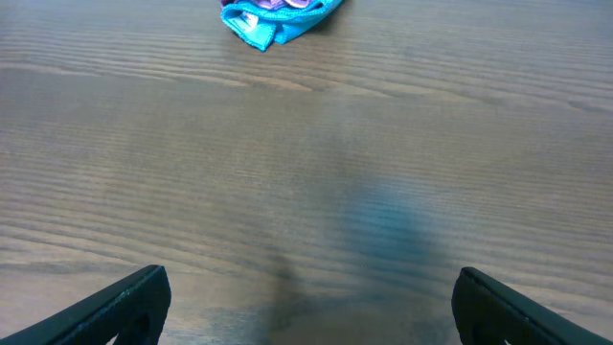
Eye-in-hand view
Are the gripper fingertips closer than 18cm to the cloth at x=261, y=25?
No.
